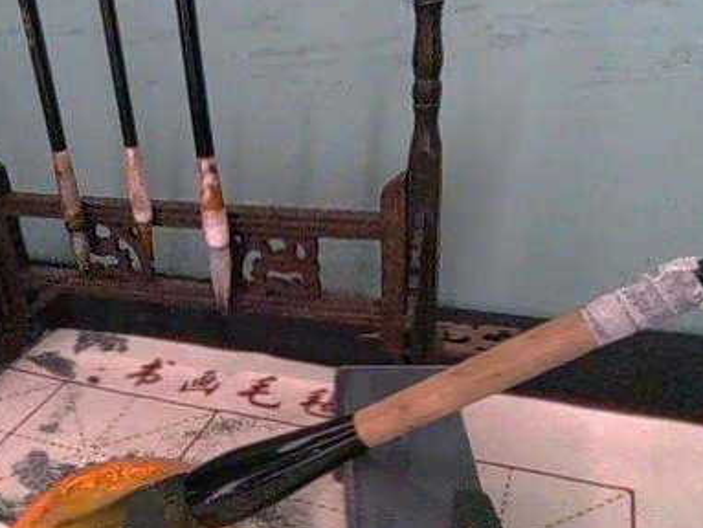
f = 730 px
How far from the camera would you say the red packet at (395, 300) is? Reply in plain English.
I don't see the red packet anywhere in the frame.
Please tell me the depth of the brush at (428, 396) as seen from the camera. Reply in plain English.
The brush at (428, 396) has a depth from the camera of 23.8 cm.
